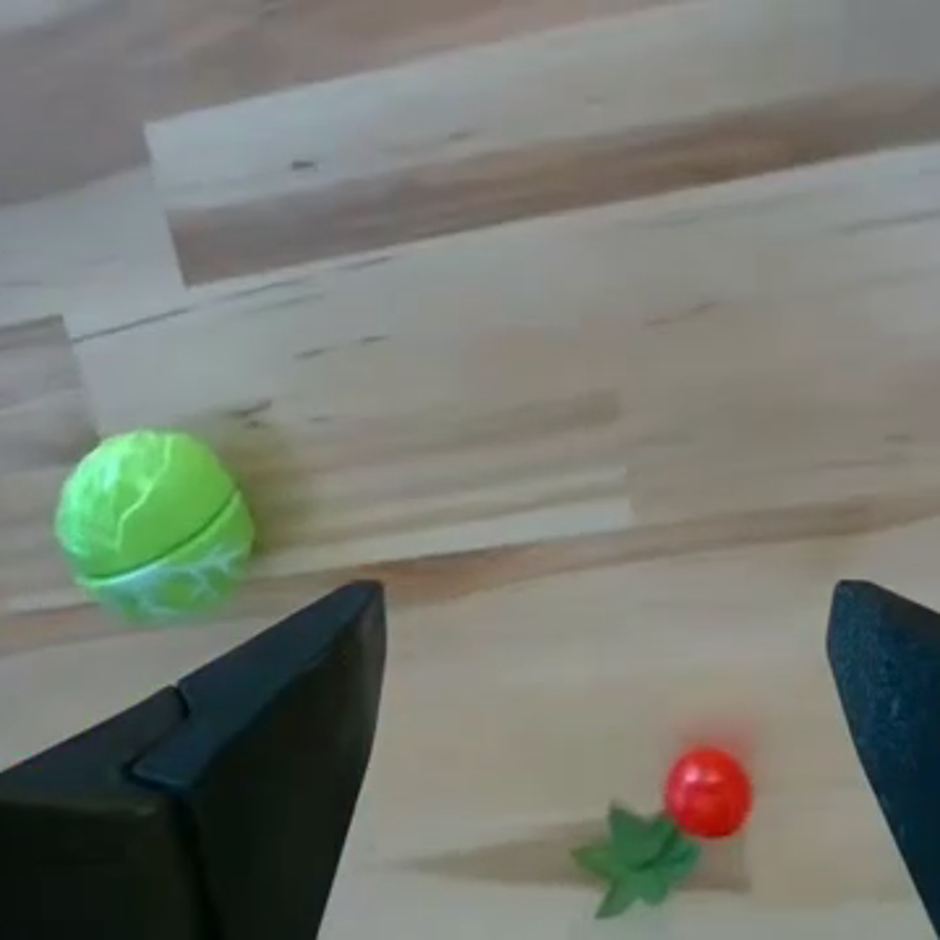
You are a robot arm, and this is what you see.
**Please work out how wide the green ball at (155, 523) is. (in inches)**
1.8 in.

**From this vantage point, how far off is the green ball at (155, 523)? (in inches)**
8.4 in.

